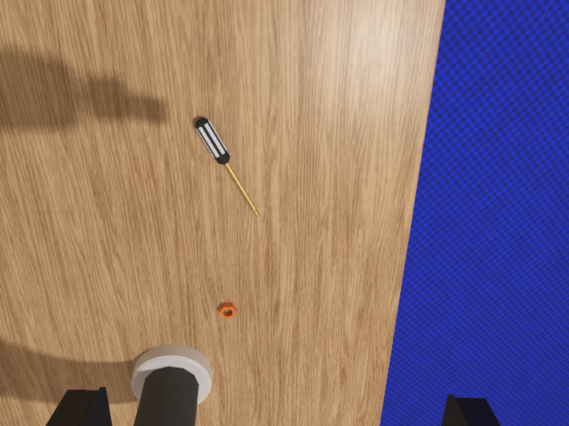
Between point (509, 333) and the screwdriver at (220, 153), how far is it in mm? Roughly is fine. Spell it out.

one thousand eight hundred five millimetres

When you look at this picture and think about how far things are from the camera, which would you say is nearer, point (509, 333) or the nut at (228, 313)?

the nut at (228, 313)

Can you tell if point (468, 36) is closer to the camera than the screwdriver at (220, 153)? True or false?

false

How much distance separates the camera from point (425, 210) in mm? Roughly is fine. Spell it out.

one thousand five hundred two millimetres

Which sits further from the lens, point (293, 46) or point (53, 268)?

point (53, 268)

